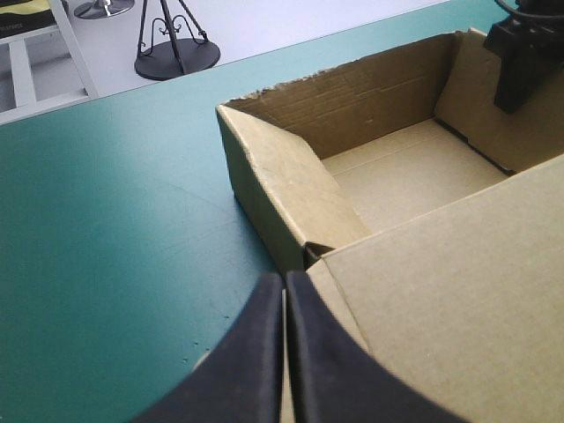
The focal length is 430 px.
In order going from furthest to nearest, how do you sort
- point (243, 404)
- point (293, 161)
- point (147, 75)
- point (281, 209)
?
point (147, 75) > point (293, 161) > point (281, 209) > point (243, 404)

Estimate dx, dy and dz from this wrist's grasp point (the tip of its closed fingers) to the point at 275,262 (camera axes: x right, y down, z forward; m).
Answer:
(-0.004, 0.030, 0.246)

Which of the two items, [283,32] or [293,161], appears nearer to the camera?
[293,161]

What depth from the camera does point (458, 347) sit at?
181 millimetres

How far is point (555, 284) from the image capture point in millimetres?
196

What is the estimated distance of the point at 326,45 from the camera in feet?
2.251

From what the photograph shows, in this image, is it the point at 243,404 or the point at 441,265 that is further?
the point at 441,265

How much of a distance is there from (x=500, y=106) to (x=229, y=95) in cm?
33.5

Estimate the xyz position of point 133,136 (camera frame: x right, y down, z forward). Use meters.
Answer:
(-0.180, -0.067, 0.542)

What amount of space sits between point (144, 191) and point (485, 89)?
1.176ft

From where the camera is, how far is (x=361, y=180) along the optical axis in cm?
44.5

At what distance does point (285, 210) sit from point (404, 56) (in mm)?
249

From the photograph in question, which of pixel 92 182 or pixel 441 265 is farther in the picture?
pixel 92 182

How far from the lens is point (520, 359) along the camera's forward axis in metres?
0.176

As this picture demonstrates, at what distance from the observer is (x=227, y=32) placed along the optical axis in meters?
2.687

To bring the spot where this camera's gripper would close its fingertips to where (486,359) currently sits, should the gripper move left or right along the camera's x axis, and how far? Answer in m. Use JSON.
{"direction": "right", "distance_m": 0.082}

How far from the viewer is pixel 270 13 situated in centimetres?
283.8

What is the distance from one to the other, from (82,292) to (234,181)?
16.1 centimetres

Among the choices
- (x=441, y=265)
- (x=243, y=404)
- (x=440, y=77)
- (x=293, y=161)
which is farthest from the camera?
(x=440, y=77)

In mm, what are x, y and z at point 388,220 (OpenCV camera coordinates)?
(101, 29, 401)

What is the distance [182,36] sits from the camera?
2.698 meters

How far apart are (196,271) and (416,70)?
29.9 cm

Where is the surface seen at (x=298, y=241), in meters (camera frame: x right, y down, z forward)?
(0.012, 0.030, 0.255)

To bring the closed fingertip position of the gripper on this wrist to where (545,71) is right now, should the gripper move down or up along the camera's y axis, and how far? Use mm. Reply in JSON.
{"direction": "up", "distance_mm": 126}

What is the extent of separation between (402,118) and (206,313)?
0.301 meters

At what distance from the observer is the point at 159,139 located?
0.531 m

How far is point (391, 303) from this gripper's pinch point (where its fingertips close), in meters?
0.093
